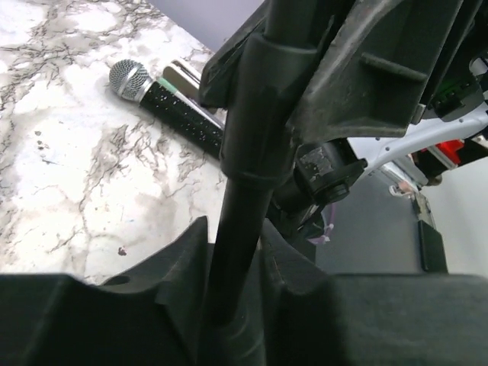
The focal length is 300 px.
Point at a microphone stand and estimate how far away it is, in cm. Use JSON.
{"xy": [277, 66], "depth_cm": 7.6}
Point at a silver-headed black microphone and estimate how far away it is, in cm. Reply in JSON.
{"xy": [131, 81], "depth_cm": 37.7}
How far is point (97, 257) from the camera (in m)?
0.292
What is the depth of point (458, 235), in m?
2.127
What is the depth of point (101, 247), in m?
0.299
